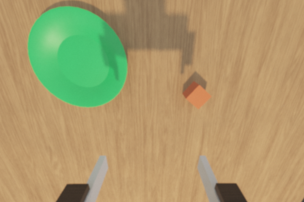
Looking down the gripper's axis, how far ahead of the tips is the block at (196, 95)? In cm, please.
10.2 cm
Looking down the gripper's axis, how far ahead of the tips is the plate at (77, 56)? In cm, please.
12.6 cm
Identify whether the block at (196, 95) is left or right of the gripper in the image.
right
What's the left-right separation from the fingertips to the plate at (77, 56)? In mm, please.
118 mm to the left
